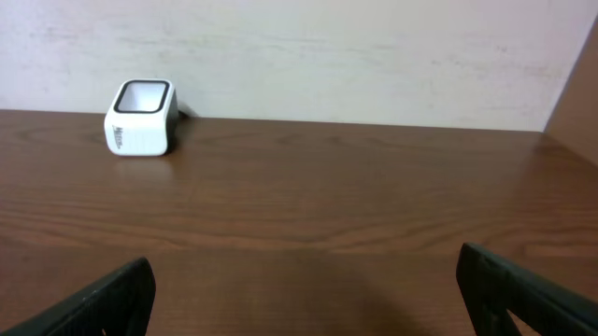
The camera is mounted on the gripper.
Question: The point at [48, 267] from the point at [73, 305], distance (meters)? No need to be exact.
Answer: 0.30 metres

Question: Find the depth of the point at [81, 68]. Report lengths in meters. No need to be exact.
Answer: 0.55 metres

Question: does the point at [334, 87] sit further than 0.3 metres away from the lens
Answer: Yes

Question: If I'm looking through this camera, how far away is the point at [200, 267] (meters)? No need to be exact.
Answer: 0.30 metres

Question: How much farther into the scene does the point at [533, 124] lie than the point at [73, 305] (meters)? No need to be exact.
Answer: 0.57 metres

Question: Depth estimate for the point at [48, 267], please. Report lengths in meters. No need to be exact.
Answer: 0.29 metres

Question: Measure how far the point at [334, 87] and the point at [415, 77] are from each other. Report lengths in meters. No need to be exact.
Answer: 0.16 metres

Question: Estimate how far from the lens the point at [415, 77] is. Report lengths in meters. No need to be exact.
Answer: 0.58 metres

